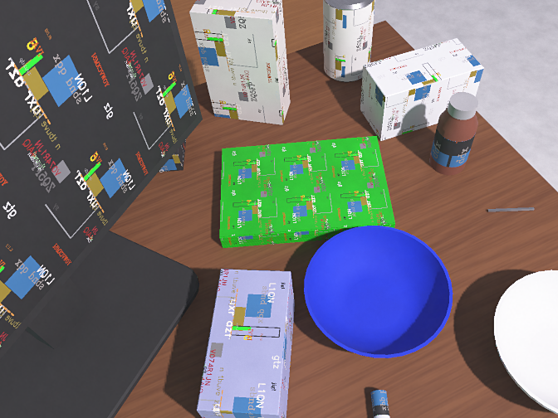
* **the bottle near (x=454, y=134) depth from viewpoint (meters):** 0.572
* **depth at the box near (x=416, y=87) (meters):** 0.611
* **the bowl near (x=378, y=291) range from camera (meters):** 0.540
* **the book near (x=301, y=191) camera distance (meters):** 0.602
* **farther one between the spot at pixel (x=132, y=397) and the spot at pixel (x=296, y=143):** spot at pixel (x=296, y=143)
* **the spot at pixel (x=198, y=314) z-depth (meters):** 0.545
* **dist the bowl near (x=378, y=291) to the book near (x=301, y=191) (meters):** 0.145
